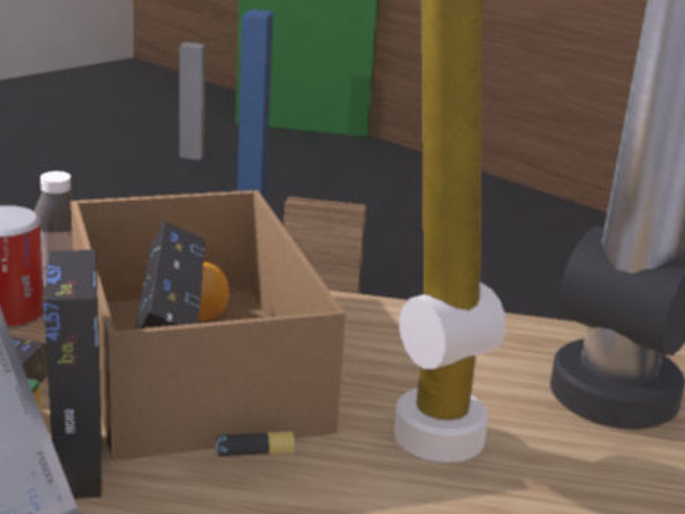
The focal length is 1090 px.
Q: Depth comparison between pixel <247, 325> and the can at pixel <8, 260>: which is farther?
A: The can at pixel <8, 260>.
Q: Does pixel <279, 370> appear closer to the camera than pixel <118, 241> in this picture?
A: Yes.
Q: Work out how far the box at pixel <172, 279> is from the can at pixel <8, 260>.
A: 18.8cm.
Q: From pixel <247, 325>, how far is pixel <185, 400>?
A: 8.3cm.
